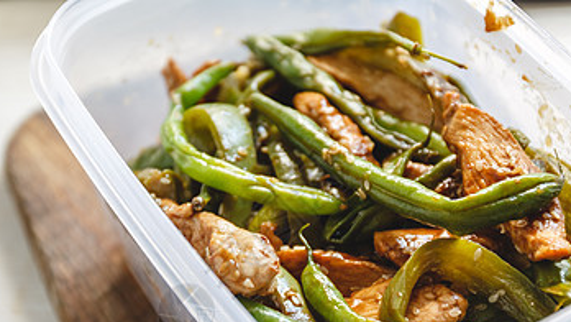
Distance of the green bean at (409, 189) from the lens, in mm?

370 millimetres.

Is the stir fry dish at (373, 202) out past 590 millimetres from the camera? Reply YES or NO.

NO.

Would you say the cooked chicken piece at (501, 165) lies more than 700 millimetres from where the camera is? Reply YES or NO.

NO.

Depth order question: does the spot at (530, 281) come after the spot at (59, 219) going away from the camera? Reply YES or NO.

NO.

Looking at this photo, is the spot at (379, 58) farther from the camera than the spot at (443, 304)? Reply YES or NO.

YES.

Quick check: how far is the spot at (443, 304) from the stir fry dish at (373, 202), in mm?

44 millimetres.

